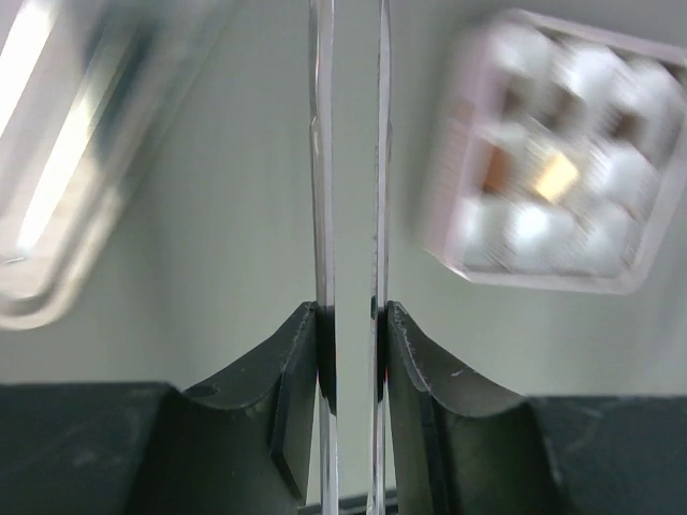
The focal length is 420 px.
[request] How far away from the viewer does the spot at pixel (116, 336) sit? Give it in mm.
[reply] approx. 329mm
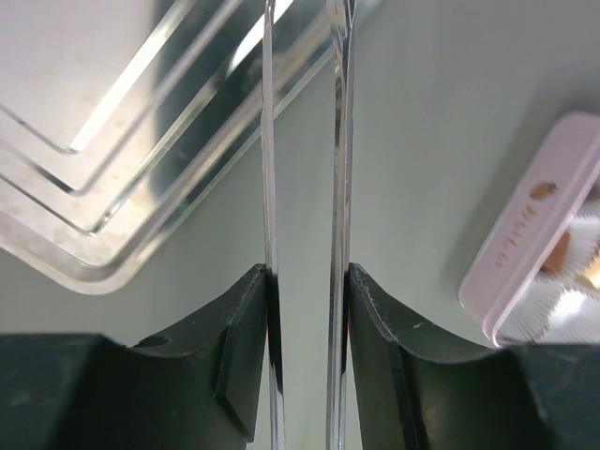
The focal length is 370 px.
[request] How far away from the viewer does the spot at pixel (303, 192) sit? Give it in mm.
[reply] approx. 280mm
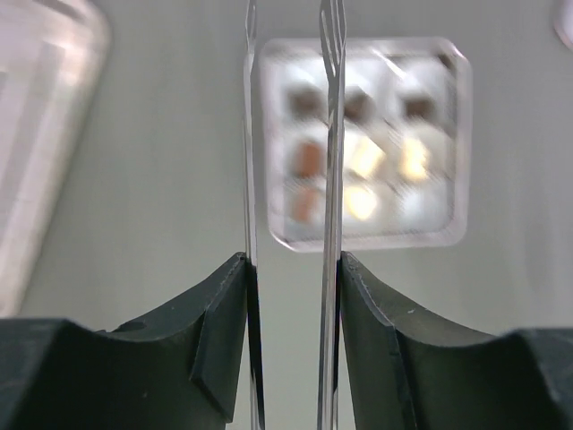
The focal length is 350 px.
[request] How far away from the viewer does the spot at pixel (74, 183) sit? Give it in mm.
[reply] approx. 354mm
